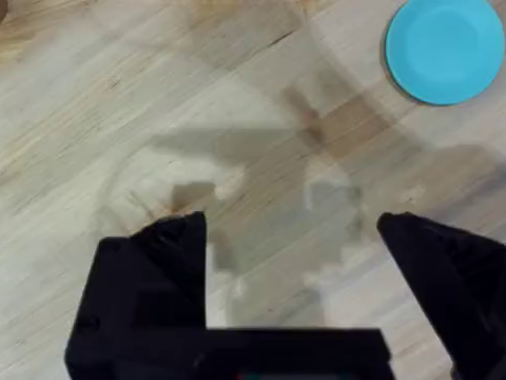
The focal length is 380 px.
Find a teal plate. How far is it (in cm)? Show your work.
Pixel: (444, 43)
Opposite edges: (386, 52), (503, 52)
Apparent size = 503 - 386 = 117 px
Real size ≈ 11.2 cm
Depth = focal length × real size / apparent size = 380 × 11.2 / 117 = 36.4 cm
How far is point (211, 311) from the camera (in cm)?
40.2
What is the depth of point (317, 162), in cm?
39.4
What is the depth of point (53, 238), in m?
0.41
